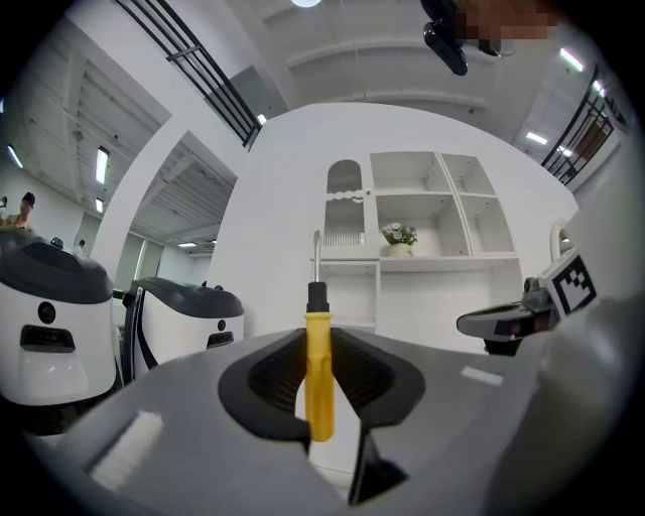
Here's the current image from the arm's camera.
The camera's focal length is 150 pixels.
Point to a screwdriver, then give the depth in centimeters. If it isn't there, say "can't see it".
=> <319, 374>, 9.6 centimeters
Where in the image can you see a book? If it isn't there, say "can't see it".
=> can't see it
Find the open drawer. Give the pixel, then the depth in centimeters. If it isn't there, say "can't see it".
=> can't see it
